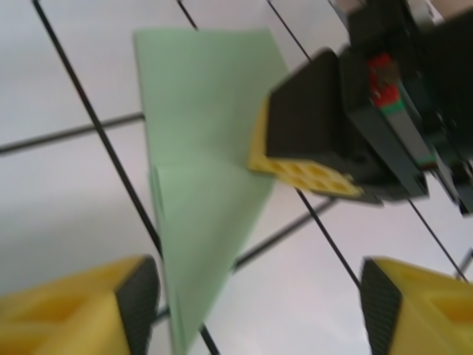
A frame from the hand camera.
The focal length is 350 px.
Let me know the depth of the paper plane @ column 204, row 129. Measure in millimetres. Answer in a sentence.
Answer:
In camera coordinates, the paper plane @ column 204, row 129 has a depth of 219 millimeters.
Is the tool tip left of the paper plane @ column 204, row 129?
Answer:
No.
